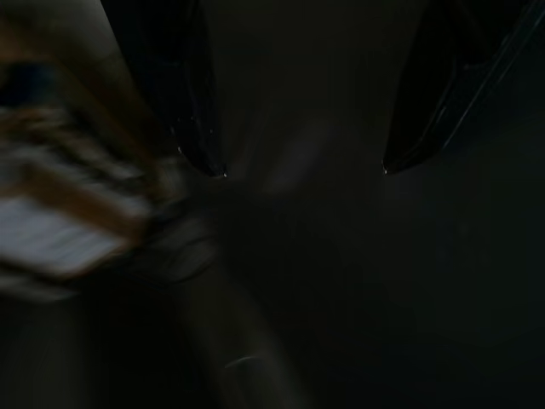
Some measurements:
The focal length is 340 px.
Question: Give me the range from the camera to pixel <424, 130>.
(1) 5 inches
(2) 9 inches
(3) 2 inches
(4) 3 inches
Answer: (4) 3 inches

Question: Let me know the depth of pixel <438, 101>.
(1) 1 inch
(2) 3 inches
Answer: (2) 3 inches

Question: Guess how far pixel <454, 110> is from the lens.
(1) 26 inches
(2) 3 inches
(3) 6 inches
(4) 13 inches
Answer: (2) 3 inches

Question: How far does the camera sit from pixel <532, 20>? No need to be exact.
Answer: 2 inches

